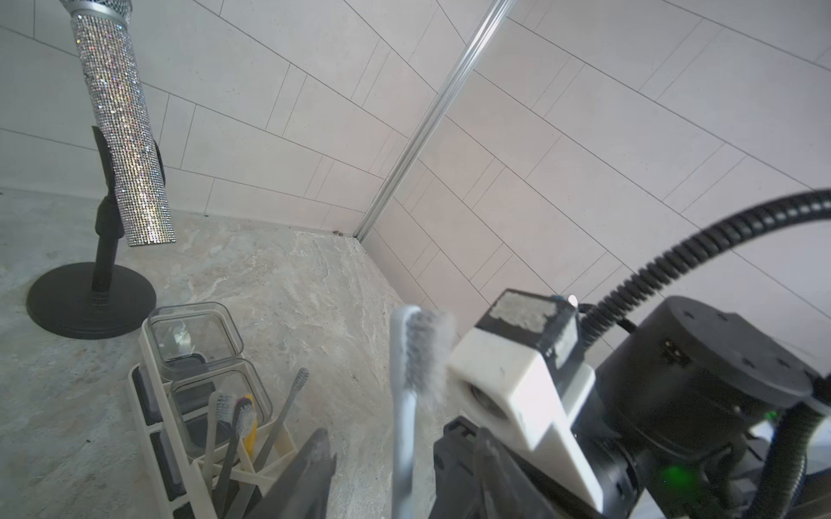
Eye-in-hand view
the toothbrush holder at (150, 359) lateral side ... left
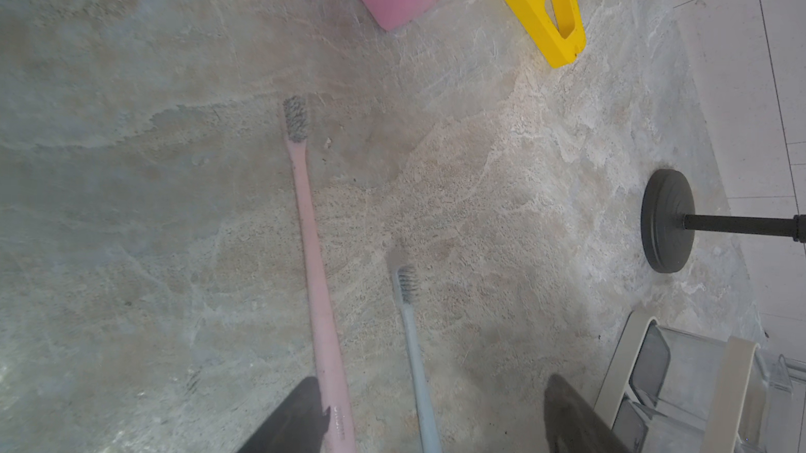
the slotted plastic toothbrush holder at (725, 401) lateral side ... right
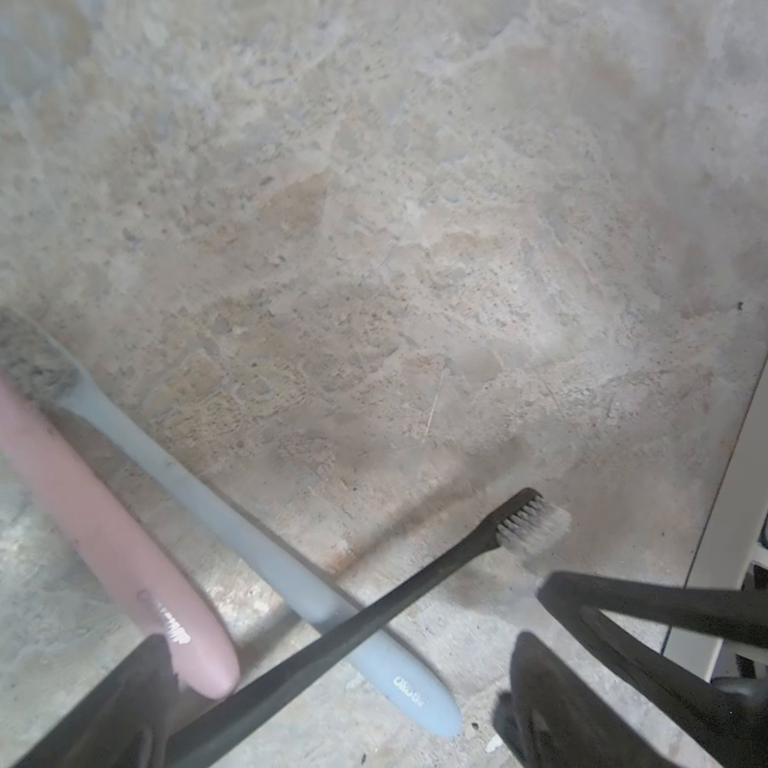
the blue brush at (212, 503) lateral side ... left
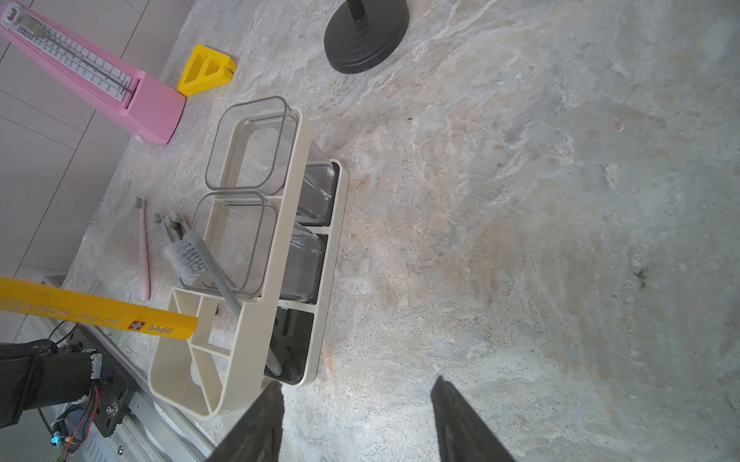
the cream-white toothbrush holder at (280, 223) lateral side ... left
